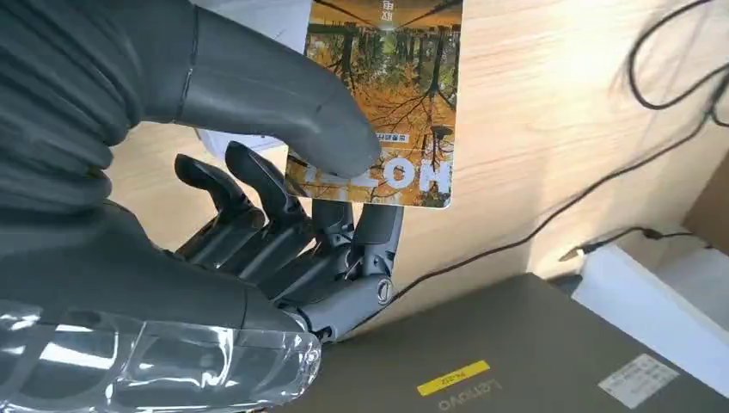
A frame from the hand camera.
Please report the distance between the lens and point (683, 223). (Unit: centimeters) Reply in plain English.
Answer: From the viewpoint of this photo, point (683, 223) is 58.1 cm away.
